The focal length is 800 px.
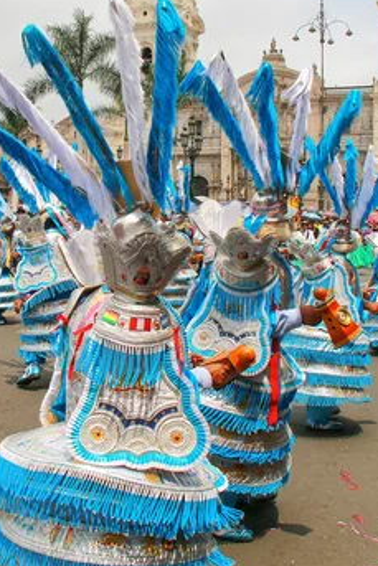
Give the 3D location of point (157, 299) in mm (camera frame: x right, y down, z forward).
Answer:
(-115, 59, 2958)

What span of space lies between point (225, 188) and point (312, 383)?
53.5 meters

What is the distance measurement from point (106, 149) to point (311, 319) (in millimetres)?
1511

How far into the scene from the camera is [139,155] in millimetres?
2829

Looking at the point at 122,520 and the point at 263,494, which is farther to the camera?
the point at 263,494

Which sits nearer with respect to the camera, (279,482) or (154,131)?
(154,131)

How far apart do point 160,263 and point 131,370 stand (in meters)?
0.39

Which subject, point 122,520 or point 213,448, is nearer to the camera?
point 122,520

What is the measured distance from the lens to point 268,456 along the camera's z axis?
174 inches

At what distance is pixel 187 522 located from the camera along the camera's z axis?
9.05ft

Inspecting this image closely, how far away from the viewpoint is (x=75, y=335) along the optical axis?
9.91 ft

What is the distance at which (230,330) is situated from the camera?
4421mm

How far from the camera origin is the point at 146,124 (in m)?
2.87

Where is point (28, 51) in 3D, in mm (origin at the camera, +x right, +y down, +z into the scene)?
(-576, -829, 2810)

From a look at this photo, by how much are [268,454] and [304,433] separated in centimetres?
237

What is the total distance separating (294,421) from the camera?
7154mm

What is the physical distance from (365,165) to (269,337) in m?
3.52

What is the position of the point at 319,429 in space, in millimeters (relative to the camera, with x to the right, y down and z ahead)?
(1063, 1190, 6742)

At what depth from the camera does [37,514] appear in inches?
108

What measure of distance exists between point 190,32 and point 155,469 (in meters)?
65.8

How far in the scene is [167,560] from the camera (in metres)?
2.77
